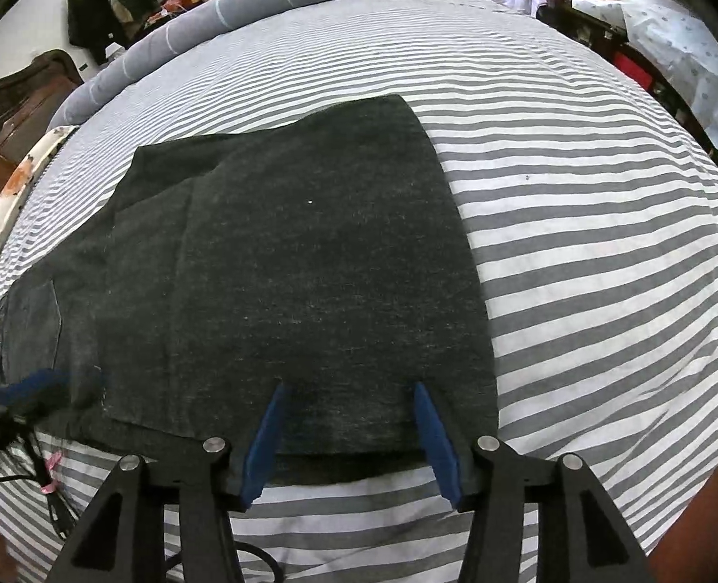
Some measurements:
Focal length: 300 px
(1) Distance of the surface at (115, 445) from the lens?
Solution: The camera is 12.1 cm from the surface at (115, 445).
(2) What's the distance from my viewpoint to the surface at (510, 93)?
Solution: Depth: 20.0 cm.
(3) how far away is the surface at (515, 356) from the camera in this shot
Solution: I'd say 11.5 cm.
